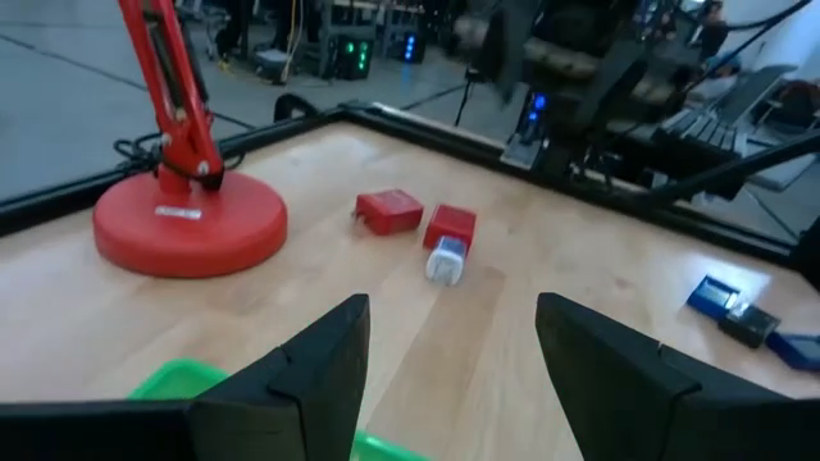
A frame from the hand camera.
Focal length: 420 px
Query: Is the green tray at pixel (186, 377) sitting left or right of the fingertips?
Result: Left
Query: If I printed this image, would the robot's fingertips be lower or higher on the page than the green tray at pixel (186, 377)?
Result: Higher
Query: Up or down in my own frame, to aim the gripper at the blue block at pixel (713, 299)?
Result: Down
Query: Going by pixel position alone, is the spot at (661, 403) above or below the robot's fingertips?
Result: Below
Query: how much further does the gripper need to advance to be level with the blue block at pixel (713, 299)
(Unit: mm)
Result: Around 269 mm
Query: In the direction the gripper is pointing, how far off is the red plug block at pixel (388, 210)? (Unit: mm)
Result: Around 293 mm
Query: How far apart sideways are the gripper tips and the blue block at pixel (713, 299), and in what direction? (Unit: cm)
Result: Right: 28.9 cm
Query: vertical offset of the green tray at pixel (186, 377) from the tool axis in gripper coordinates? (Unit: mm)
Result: Down: 60 mm
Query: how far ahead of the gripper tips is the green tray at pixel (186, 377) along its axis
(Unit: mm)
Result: Around 45 mm
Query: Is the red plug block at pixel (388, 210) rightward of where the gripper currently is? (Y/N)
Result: N
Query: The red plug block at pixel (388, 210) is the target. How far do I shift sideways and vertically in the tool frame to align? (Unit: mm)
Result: Left: 35 mm and down: 61 mm
